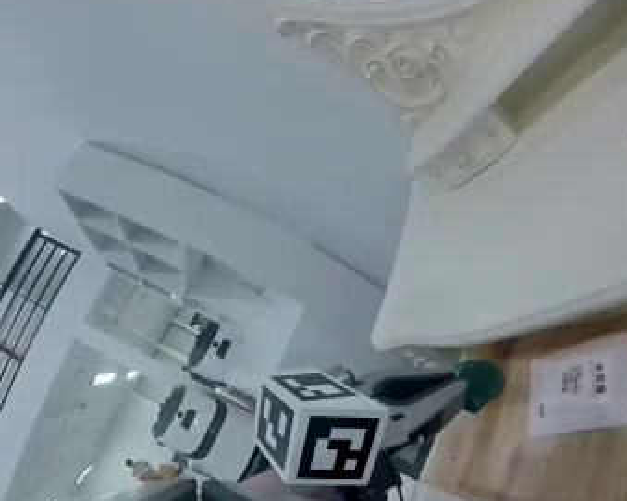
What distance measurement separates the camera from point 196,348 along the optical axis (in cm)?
212.3

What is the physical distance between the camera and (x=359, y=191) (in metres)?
0.876

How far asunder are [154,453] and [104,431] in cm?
90.8

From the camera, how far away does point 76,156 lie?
0.937 m

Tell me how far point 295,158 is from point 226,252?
1.352 feet

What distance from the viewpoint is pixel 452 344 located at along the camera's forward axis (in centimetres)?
37.6

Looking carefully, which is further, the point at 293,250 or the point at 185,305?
the point at 185,305

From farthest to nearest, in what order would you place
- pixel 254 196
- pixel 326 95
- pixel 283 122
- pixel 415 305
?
pixel 254 196, pixel 283 122, pixel 326 95, pixel 415 305

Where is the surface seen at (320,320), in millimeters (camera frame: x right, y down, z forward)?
(35, 259, 1068)

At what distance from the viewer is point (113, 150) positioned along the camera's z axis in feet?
3.300

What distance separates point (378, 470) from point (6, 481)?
13.394ft

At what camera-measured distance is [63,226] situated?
6.867ft

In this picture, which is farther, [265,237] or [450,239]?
[265,237]

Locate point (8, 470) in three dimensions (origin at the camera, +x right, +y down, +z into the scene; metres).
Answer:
(-3.209, 2.261, 1.143)

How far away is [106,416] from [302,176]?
445.9 centimetres

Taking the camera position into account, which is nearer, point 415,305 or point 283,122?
point 415,305

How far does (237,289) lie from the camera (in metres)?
1.651

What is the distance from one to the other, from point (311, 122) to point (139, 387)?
4.381m

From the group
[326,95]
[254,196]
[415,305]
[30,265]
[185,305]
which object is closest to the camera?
[415,305]

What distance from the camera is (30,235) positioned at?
102.47 inches

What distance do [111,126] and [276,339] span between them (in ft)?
3.490

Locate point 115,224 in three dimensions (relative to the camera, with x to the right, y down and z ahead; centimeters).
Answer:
(-83.8, -16.8, 105.5)

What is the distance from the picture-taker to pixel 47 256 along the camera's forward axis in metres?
2.551
